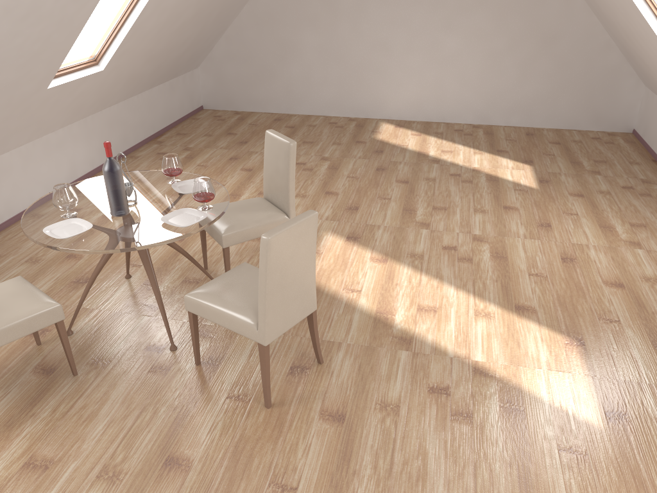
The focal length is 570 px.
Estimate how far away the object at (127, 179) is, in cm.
339.1
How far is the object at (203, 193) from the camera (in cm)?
336.6
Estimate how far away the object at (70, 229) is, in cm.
312.9
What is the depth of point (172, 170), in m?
3.678
